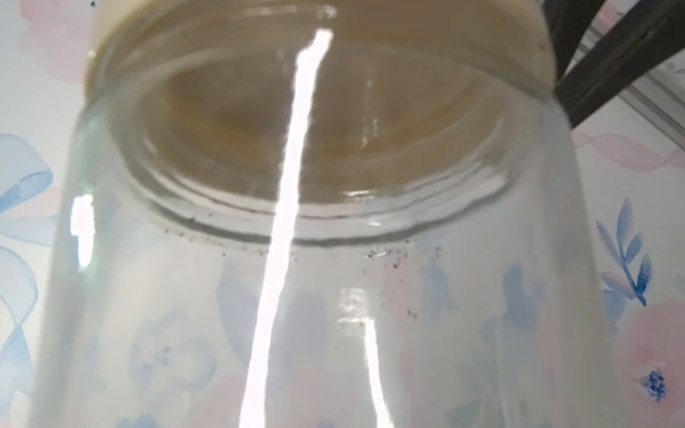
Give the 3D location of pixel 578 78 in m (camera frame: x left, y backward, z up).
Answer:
(-0.051, -0.124, 0.028)

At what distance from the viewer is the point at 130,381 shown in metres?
0.07

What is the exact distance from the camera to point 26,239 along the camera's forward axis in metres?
0.48

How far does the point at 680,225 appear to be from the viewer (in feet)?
2.03

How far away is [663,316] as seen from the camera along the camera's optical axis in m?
0.59

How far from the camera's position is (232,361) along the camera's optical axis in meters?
0.06

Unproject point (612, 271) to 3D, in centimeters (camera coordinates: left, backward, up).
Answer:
(-27.2, -58.7, -5.3)

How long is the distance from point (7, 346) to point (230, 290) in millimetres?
466

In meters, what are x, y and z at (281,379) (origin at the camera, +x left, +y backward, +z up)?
(0.006, -0.062, -0.016)

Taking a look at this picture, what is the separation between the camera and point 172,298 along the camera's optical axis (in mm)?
66

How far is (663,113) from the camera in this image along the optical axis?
2.095 feet

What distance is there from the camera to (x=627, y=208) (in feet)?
2.00

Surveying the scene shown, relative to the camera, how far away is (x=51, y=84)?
514mm
